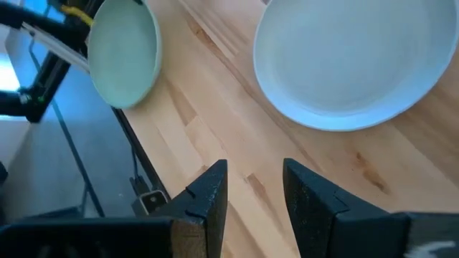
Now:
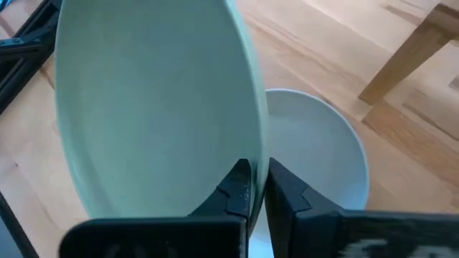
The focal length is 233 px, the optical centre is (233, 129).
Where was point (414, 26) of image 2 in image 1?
out of view
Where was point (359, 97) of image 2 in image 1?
out of view
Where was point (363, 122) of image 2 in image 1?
out of view
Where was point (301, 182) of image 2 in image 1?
on the gripper
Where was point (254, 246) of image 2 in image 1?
[306, 118]
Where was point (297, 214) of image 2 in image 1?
on the gripper
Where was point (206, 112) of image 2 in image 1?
out of view
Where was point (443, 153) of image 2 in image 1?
out of view
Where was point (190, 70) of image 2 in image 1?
out of view
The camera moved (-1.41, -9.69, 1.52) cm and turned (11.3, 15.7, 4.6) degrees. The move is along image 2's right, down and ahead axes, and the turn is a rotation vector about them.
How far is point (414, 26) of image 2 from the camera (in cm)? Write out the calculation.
Same point in image 1: out of view, so can't triangulate
Estimated depth ≈ 28.2 cm
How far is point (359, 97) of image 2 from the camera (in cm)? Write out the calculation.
Same point in image 1: out of view, so can't triangulate
Estimated depth ≈ 28.2 cm
